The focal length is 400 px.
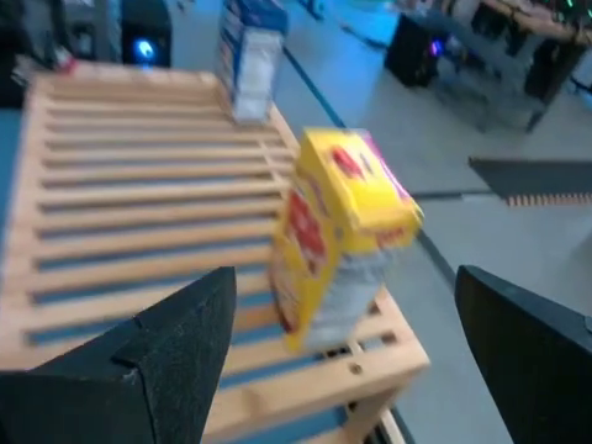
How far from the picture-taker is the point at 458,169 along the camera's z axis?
2.564 meters

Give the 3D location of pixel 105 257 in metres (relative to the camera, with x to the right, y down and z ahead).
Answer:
(-0.137, 0.025, 0.297)

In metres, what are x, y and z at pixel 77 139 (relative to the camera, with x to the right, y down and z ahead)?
(-0.197, -0.074, 0.372)

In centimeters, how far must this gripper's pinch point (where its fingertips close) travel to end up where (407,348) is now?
20.1

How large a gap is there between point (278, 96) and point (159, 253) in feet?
8.769

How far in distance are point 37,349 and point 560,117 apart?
4.522 metres

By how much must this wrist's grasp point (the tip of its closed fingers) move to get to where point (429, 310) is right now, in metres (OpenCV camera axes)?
(0.537, 0.345, 1.522)

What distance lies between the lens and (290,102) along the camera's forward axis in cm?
277.8

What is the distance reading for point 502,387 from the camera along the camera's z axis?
0.085m

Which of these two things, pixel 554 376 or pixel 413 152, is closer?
pixel 554 376

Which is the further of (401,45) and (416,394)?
(401,45)

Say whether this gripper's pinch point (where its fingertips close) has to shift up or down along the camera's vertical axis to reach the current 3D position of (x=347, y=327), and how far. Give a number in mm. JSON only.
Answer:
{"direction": "down", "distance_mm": 49}

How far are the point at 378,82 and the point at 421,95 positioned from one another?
0.394m

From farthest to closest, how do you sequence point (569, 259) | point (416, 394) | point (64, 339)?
point (569, 259) > point (416, 394) > point (64, 339)

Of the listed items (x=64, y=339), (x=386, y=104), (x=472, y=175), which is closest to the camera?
(x=64, y=339)

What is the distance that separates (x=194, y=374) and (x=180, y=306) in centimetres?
1.3

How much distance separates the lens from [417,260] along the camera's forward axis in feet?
6.026

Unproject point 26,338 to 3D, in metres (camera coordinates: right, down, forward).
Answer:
(-0.155, 0.067, 0.238)

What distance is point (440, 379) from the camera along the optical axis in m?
1.402

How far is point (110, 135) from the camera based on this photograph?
39.0cm

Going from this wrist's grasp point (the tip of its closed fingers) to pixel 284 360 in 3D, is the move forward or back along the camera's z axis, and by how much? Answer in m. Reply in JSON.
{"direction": "forward", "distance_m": 0.151}

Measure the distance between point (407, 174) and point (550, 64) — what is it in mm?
1735

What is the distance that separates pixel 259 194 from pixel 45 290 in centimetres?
18.6

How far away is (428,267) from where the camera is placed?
71.78 inches

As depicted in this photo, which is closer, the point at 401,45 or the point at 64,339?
the point at 64,339

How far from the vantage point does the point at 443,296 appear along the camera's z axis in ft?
5.573

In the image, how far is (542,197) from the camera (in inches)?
99.02
